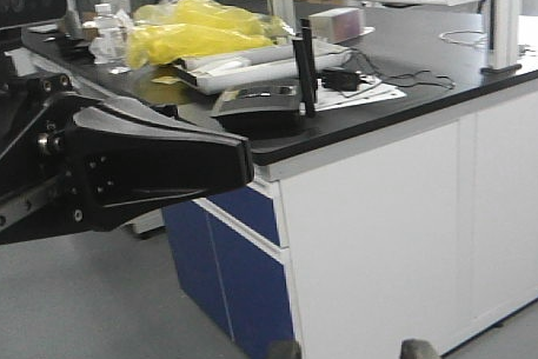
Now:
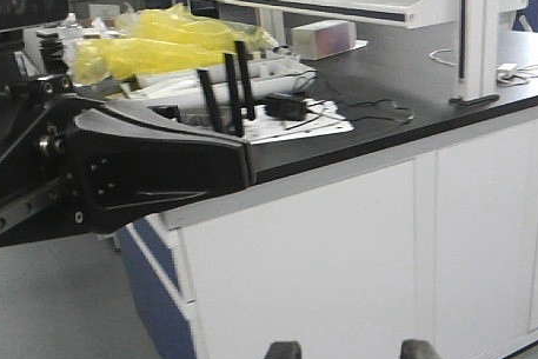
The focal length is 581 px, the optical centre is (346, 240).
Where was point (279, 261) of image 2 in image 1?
[352, 214]
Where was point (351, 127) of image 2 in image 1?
[403, 94]
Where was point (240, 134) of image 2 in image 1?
[309, 102]
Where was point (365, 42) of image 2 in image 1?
[372, 29]
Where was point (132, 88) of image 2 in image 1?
[186, 69]
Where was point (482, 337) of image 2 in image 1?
[507, 286]
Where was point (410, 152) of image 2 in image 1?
[455, 114]
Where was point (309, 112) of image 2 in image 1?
[362, 82]
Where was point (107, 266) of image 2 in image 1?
[126, 255]
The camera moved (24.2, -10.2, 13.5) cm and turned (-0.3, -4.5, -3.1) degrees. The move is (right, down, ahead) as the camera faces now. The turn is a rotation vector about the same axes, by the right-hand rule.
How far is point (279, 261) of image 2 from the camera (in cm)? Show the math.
Match in image 1: (352, 214)
Lens distortion: small
Corrected for the turn = (352, 214) rotated by (0.3, 4.5, 3.1) degrees = (399, 212)
Disparity in x = 399 − 279 = 120 px
Pixels from centre = 399 − 346 = 53 px
Depth = (focal length × move right − pixels from centre × move ahead) ÷ disparity = (581 × 24.2 − 53 × 13.5) ÷ 120 = (14060.2 − 715.5) ÷ 120 = 13344.7 ÷ 120 = 111.2 cm
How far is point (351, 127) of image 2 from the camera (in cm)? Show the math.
Match in image 1: (403, 94)
Lens distortion: small
Corrected for the turn = (403, 94) rotated by (0.3, 4.5, 3.1) degrees = (458, 94)
Disparity in x = 458 − 351 = 107 px
Pixels from centre = 458 − 346 = 112 px
Depth = (focal length × move right − pixels from centre × move ahead) ÷ disparity = (581 × 24.2 − 112 × 13.5) ÷ 107 = (14060.2 − 1512) ÷ 107 = 12548.2 ÷ 107 = 117.3 cm
